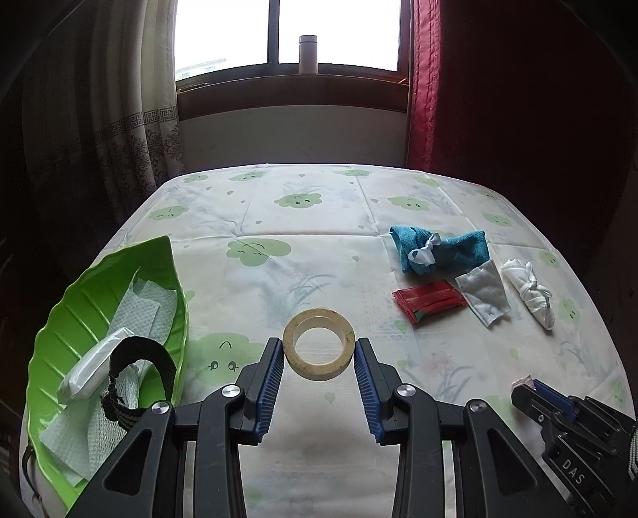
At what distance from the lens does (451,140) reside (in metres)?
0.510

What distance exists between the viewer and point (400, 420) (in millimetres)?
68

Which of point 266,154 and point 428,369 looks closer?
point 428,369

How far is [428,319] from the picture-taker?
0.196m

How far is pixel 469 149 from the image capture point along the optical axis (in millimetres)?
510

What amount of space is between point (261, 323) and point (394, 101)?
85.5cm

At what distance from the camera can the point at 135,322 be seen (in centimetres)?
16.1

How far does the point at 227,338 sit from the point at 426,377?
15.2 centimetres

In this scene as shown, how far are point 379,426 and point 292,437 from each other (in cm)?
8.7

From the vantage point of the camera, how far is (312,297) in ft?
0.691

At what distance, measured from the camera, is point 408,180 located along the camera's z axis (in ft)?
1.364

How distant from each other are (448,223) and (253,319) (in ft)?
0.952

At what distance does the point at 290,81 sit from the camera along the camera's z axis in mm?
598

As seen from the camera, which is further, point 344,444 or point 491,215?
point 491,215

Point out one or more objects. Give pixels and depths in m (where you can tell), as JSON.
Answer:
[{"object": "white tissue pack", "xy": [94, 367]}, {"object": "flowered sheet", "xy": [319, 239], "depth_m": 0.267}, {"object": "cream tape roll", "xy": [319, 367], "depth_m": 0.110}, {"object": "white bottle", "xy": [307, 54]}, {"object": "green tray", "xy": [76, 303]}, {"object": "black strap", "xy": [160, 355], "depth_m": 0.136}]

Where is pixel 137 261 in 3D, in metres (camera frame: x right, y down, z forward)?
(-0.177, -0.019, 0.190)

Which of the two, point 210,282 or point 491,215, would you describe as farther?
point 491,215

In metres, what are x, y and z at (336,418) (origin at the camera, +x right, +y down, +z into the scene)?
(0.010, 0.088, 0.139)
